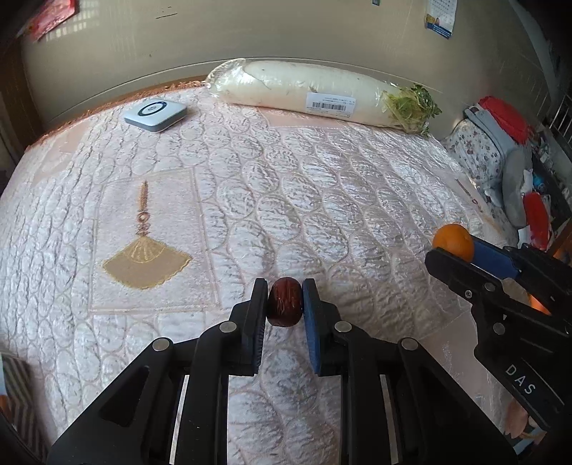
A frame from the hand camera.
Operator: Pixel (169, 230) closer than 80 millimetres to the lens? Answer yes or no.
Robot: no
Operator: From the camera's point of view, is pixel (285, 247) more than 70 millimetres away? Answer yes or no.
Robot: yes
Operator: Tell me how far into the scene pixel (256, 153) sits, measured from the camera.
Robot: About 207 millimetres from the camera.
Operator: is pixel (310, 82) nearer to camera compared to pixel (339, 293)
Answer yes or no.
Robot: no
